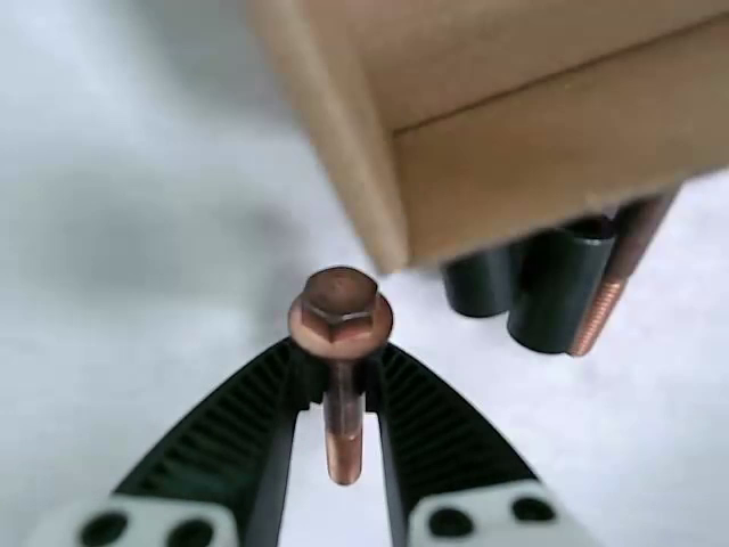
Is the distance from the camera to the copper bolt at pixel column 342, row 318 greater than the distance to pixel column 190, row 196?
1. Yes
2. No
2
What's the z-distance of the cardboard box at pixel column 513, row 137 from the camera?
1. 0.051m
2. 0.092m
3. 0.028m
2
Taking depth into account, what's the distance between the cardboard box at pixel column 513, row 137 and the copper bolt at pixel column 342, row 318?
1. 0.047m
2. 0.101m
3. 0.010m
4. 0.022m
1
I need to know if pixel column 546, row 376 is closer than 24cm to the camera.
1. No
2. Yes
2
